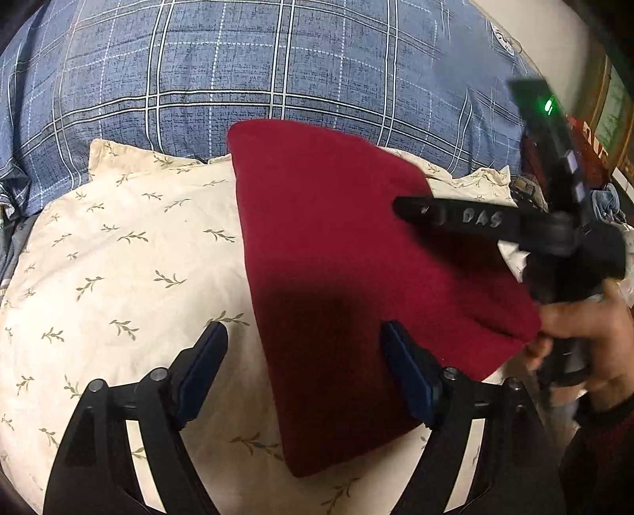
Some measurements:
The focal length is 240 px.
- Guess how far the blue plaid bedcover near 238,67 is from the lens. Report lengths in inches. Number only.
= 8.3
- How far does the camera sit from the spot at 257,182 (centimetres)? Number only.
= 16.1
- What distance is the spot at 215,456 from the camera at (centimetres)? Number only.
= 8.2
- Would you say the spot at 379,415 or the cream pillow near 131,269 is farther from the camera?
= cream pillow near 131,269
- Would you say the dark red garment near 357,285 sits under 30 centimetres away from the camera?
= yes
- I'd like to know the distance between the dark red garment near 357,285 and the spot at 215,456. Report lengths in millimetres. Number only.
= 118
